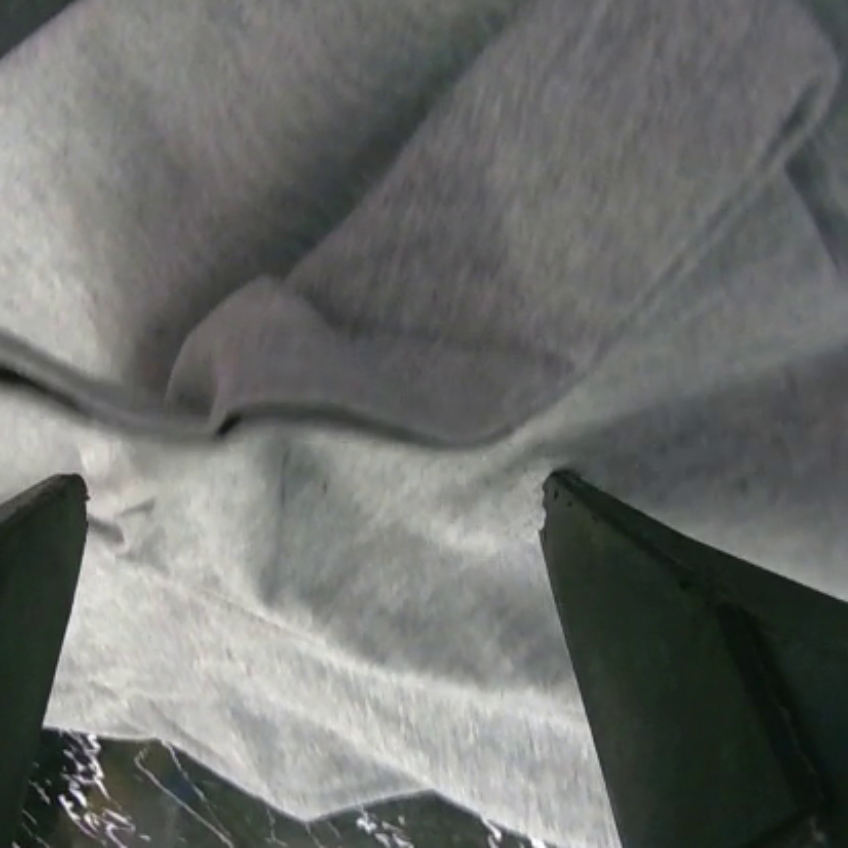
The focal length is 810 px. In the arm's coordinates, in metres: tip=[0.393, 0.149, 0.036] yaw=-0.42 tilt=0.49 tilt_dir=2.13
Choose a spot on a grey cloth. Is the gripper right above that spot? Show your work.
Grey cloth: pixel (331, 563)
Going straight down, the gripper lands at: (342, 439)
Error right in the picture ≈ -0.004 m
Error up in the picture ≈ -0.042 m
Picture right, in the arm's axes = (cos(yaw), sin(yaw)) = (cos(-0.42), sin(-0.42)) = (0.913, -0.408)
Picture up, in the arm's axes = (-sin(yaw), cos(yaw)) = (0.408, 0.913)
Move = error right × picture right + error up × picture up = -0.004 × (0.913, -0.408) + (-0.042) × (0.408, 0.913) = (-0.021, -0.037) m
Goal = tip + move = (0.393, 0.149) + (-0.021, -0.037) = (0.372, 0.112) m
Length of the move = √((-0.021)² + (-0.037)²) = 0.043 m
Lined up (within 0.02 m)? 0.043 ≥ 0.02, so no
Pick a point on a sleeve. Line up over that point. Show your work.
Sleeve: pixel (557, 235)
Going straight down, the gripper lands at: (342, 439)
Error right in the picture ≈ 0.033 m
Error up in the picture ≈ 0.046 m
Picture right, in the arm's axes = (cos(yaw), sin(yaw)) = (cos(-0.42), sin(-0.42)) = (0.913, -0.408)
Picture up, in the arm's axes = (-sin(yaw), cos(yaw)) = (0.408, 0.913)
Move = error right × picture right + error up × picture up = 0.033 × (0.913, -0.408) + 0.046 × (0.408, 0.913) = (0.049, 0.029) m
Goal = tip + move = (0.393, 0.149) + (0.049, 0.029) = (0.442, 0.178) m
Length of the move = √(0.049² + 0.029²) = 0.057 m
Lined up before the move (within 0.02 m)? 0.057 ≥ 0.02, so no
